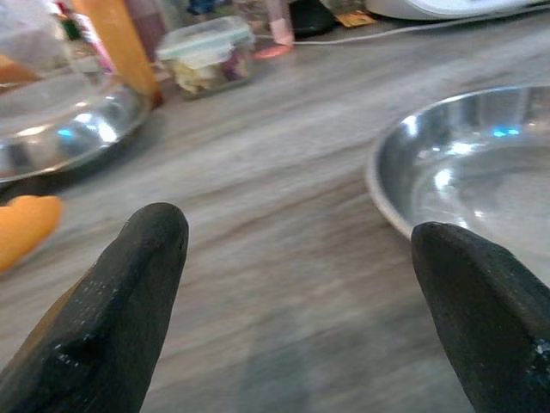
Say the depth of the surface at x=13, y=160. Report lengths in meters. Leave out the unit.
0.276
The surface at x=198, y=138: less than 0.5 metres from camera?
yes
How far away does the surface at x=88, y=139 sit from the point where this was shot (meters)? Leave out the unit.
0.288
